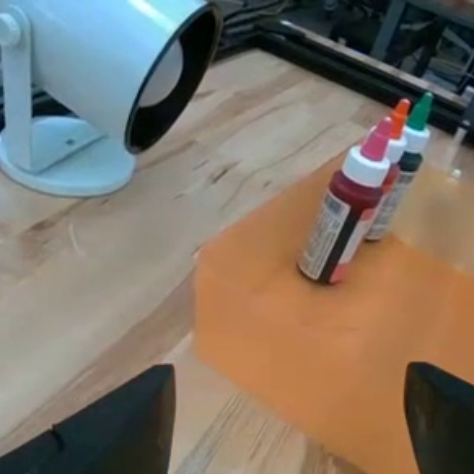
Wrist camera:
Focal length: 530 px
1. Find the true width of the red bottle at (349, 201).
approx. 1.3 inches
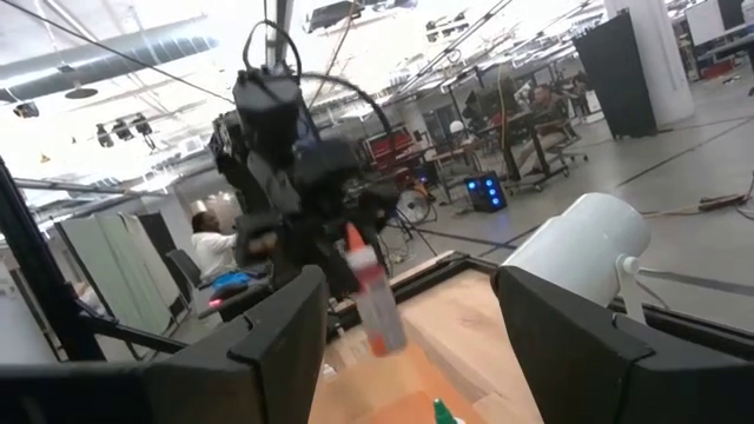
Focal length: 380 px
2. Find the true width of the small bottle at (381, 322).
approx. 1.1 inches
